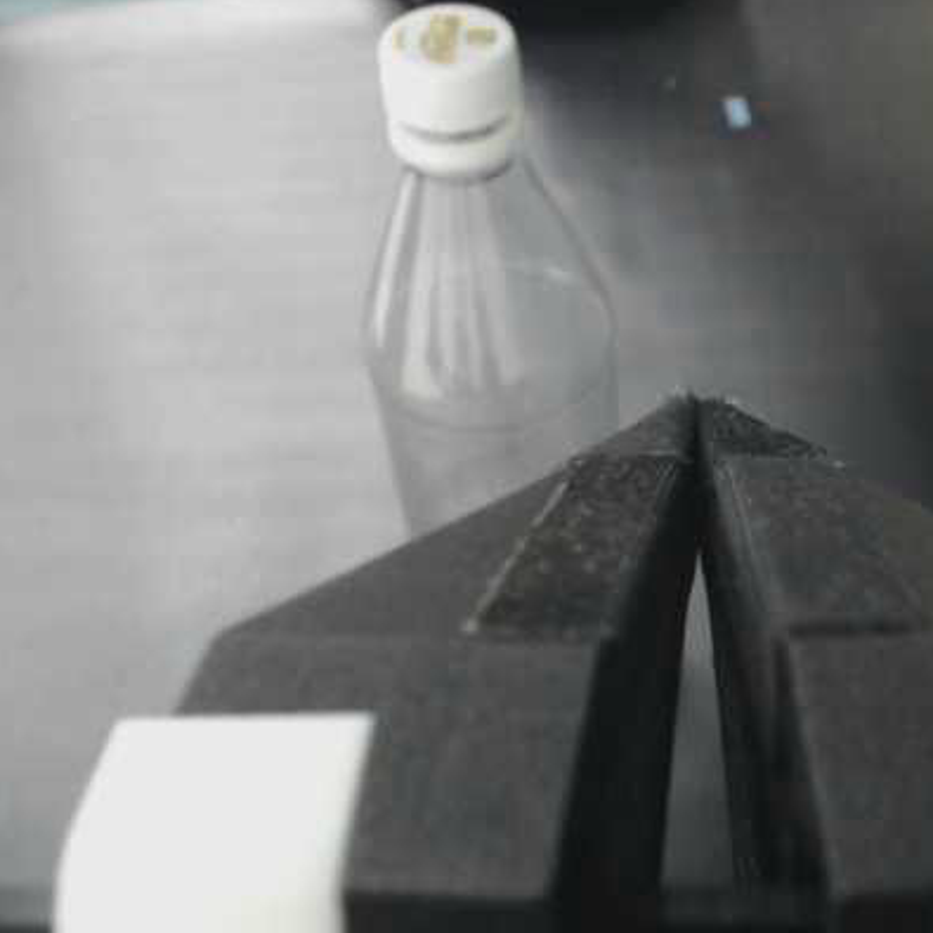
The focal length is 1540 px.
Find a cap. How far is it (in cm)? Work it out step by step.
Pixel: (449, 64)
Edges: (449, 5), (449, 175)
Size in pixels = 175 - 5 = 170 px
Actual size ≈ 3.9 cm
Depth = focal length × actual size / size in pixels = 1540 × 3.9 / 170 = 35.3 cm
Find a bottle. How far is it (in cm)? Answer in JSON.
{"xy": [487, 317], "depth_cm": 38.1}
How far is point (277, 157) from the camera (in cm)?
65.0
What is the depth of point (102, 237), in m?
0.618
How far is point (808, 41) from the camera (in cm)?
69.0
